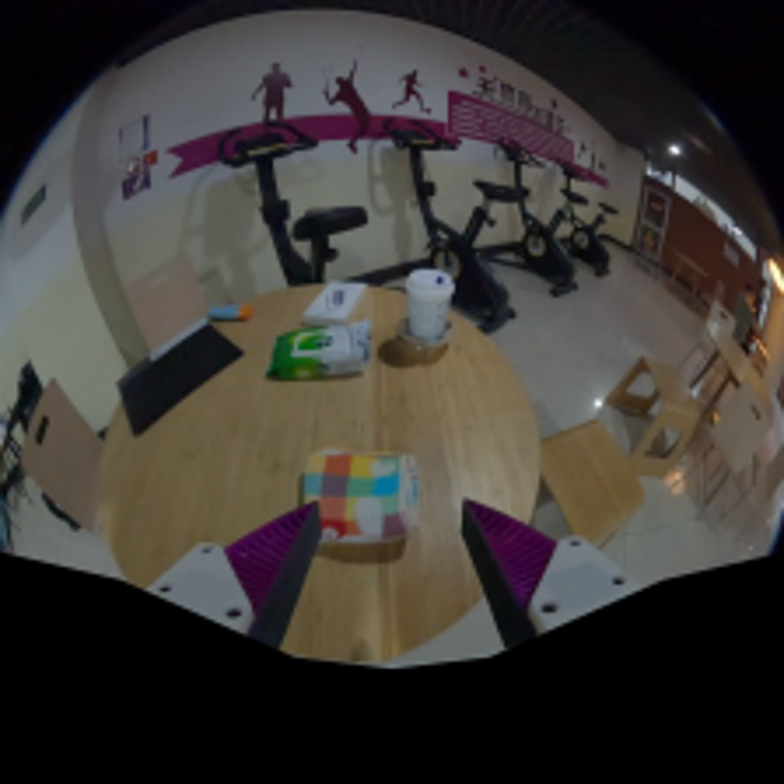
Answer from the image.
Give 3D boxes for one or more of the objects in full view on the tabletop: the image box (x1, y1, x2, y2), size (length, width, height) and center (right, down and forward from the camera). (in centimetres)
colorful checkered tissue pack: [304, 448, 420, 542]; [14.1, 12.3, 6.9]; [-3.9, 13.5, 36.9] cm

